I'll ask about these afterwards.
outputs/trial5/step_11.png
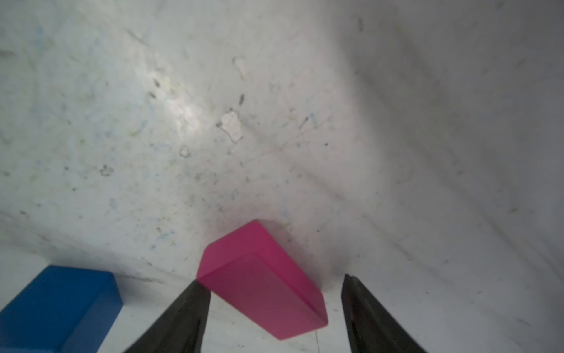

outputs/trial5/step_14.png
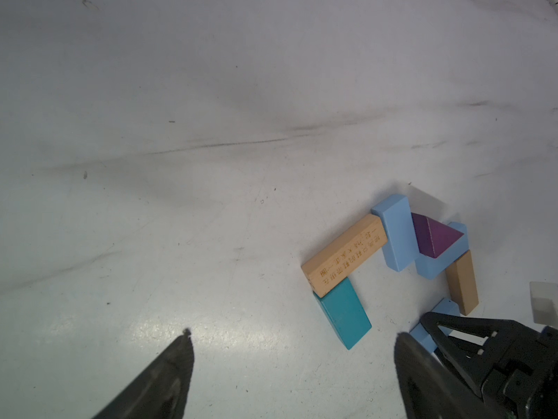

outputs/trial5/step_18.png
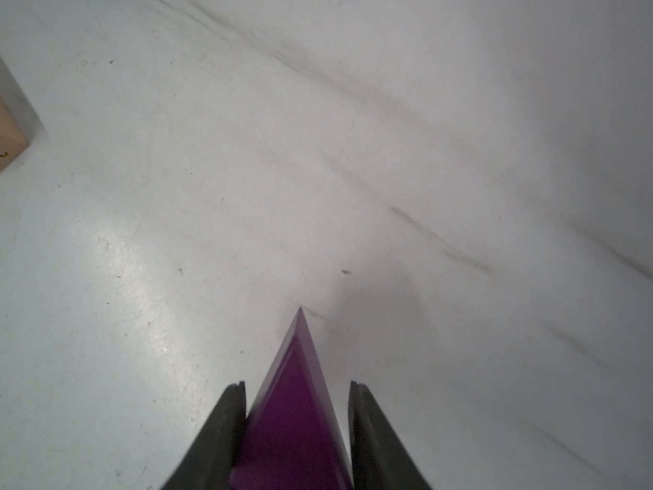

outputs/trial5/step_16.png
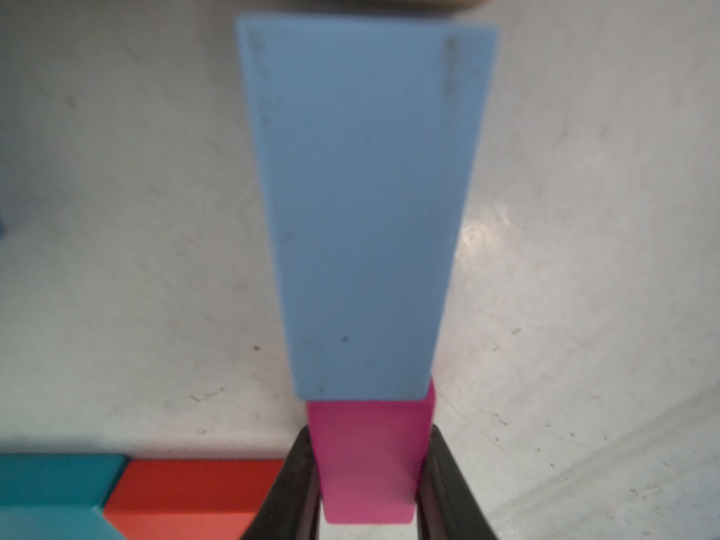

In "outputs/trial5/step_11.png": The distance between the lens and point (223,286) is 8.0 cm.
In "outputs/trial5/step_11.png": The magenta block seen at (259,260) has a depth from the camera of 7.3 cm.
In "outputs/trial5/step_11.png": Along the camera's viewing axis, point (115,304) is 10.1 cm out.
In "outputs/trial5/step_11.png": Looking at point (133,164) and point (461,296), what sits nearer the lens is point (133,164).
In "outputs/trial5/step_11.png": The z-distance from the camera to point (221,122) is 6.2 cm.
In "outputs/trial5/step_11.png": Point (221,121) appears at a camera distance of 6.2 cm.
